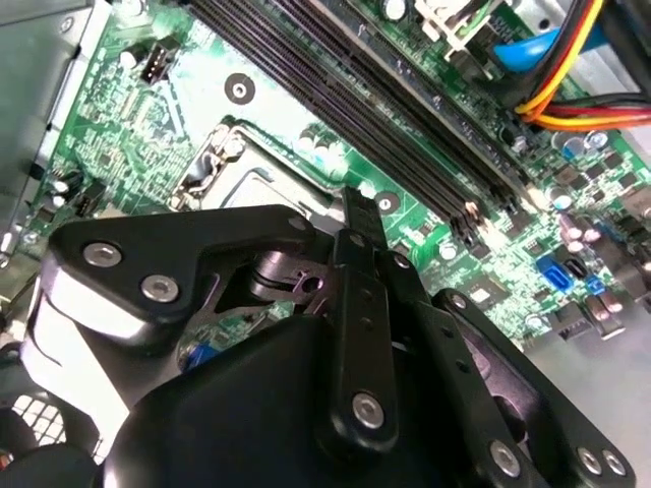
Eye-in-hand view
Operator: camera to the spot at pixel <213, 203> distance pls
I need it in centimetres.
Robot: The distance between the lens and the spot at pixel <213, 203> is 17.9 cm.
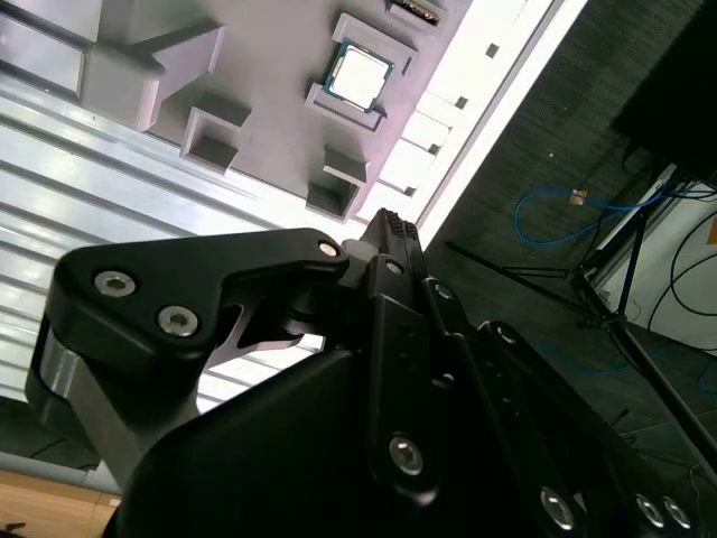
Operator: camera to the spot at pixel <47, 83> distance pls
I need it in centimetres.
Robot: The distance between the lens and the spot at pixel <47, 83> is 31.8 cm.
